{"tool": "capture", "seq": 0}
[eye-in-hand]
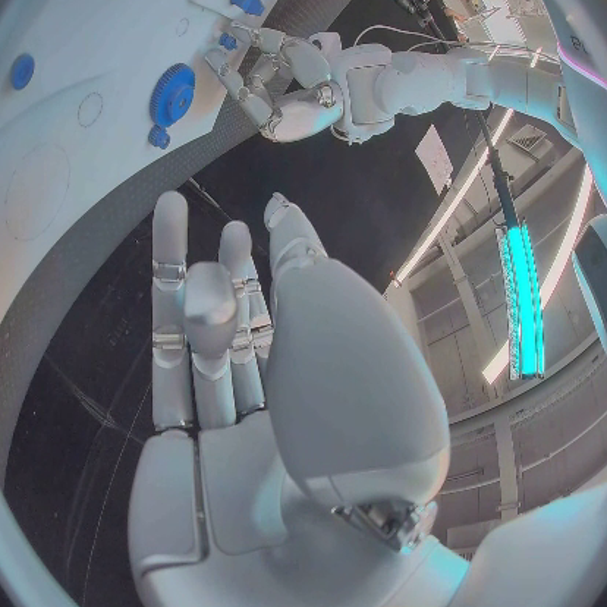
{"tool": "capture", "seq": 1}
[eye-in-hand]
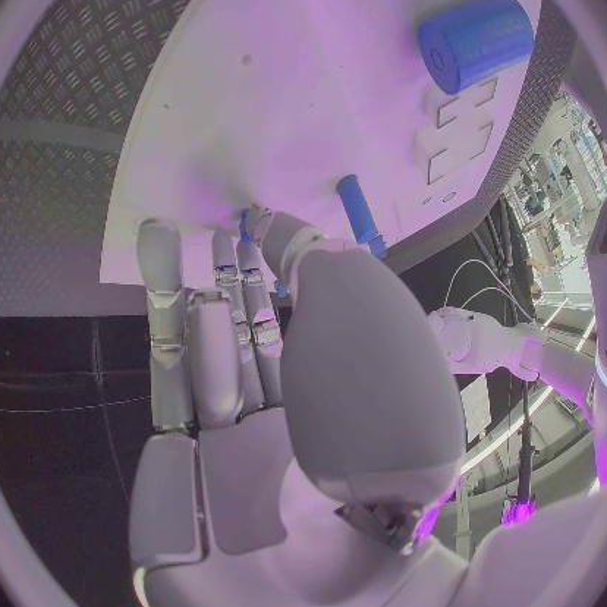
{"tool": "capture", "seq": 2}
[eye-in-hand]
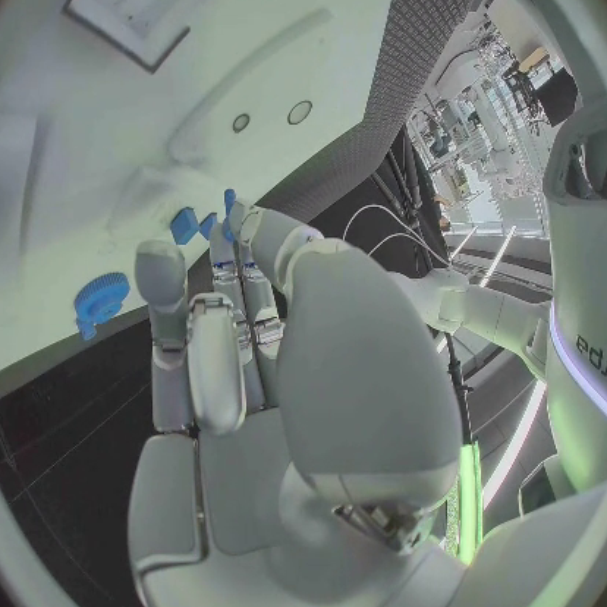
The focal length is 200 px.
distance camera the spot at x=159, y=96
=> 0.056 meters.
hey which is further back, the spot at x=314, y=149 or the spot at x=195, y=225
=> The spot at x=314, y=149.
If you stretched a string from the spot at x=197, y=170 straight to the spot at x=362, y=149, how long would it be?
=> 0.316 meters.
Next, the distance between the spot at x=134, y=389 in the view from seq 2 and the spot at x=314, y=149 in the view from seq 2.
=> 0.890 meters.
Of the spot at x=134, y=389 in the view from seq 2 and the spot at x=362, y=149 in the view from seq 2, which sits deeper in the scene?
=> The spot at x=134, y=389 in the view from seq 2.
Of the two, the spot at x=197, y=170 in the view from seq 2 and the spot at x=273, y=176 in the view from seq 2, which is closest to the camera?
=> The spot at x=197, y=170 in the view from seq 2.
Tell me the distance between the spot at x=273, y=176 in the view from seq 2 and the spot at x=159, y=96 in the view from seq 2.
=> 0.162 meters.
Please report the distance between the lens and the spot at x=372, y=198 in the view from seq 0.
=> 0.956 meters.
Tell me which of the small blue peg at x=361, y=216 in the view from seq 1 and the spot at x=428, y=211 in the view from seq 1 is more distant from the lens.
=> The spot at x=428, y=211 in the view from seq 1.
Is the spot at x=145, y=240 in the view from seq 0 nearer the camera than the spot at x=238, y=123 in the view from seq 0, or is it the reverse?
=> The spot at x=238, y=123 in the view from seq 0.
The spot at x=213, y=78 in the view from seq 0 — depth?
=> 0.186 meters.
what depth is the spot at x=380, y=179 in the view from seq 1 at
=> 0.158 meters.
